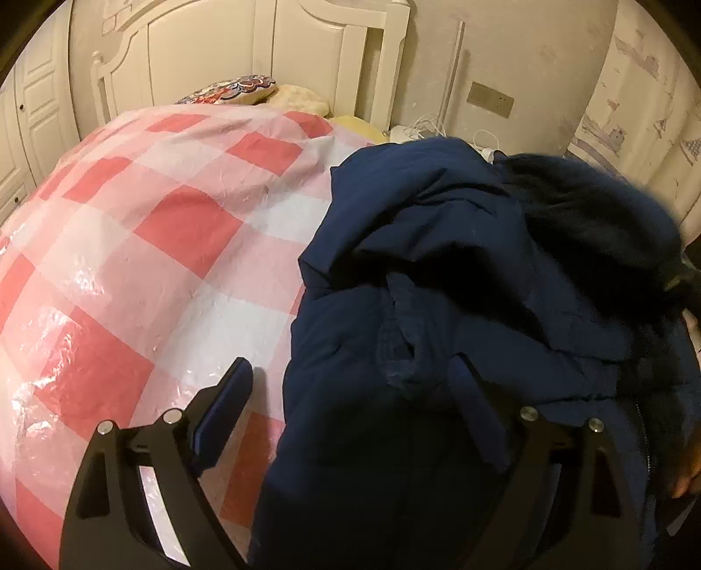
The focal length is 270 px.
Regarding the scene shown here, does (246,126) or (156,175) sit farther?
(246,126)

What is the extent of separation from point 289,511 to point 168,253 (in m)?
0.145

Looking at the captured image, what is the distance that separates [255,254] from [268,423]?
0.340ft

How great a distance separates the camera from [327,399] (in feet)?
0.308

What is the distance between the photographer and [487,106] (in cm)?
72.1

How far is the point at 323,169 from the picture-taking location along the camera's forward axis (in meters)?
0.242

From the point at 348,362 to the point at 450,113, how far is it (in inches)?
39.91

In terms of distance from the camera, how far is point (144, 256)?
12.2 cm

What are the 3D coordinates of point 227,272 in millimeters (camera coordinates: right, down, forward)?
(-73, -10, 152)

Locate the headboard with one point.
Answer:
[263, 53]

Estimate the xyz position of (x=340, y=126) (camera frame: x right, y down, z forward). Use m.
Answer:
(-0.012, -0.214, 0.312)

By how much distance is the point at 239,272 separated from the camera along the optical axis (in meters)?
0.155

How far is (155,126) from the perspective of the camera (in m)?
0.189

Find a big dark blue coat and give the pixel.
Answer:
(460, 308)

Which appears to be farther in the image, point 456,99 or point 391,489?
point 456,99

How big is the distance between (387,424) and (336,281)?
6.5 centimetres

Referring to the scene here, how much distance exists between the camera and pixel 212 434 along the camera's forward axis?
70 millimetres

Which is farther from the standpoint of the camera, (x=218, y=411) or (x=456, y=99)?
(x=456, y=99)

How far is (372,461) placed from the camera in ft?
0.276
